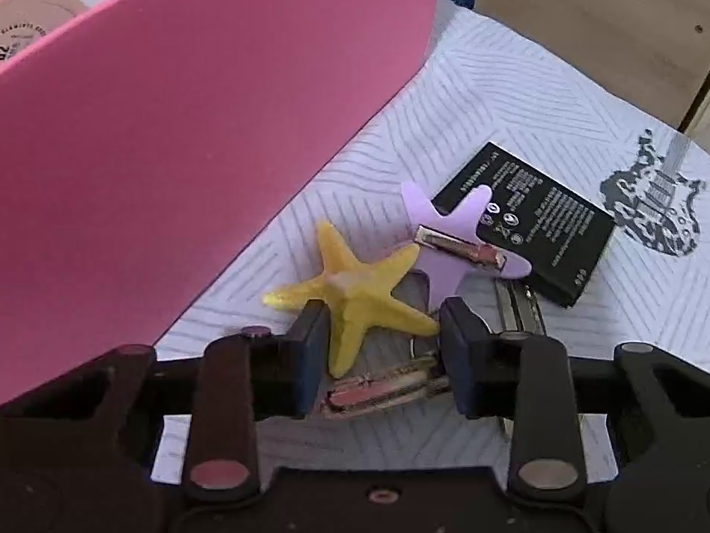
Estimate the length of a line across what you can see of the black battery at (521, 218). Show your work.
Real size ≈ 6.2 cm
Edges: (456, 175), (594, 267)
Size in the image = √((594 − 456)² + (267 − 175)²) = 166 px
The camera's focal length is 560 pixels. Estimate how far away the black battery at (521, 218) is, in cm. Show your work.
Depth = focal length × real size / size in the image = 560 × 6.2 / 166 = 20.9 cm
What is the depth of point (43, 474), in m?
0.050
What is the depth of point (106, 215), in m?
0.107
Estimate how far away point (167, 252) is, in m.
0.137
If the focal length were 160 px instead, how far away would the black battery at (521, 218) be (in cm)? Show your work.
Depth = focal length × real size / size in the image = 160 × 6.2 / 166 = 6.0 cm
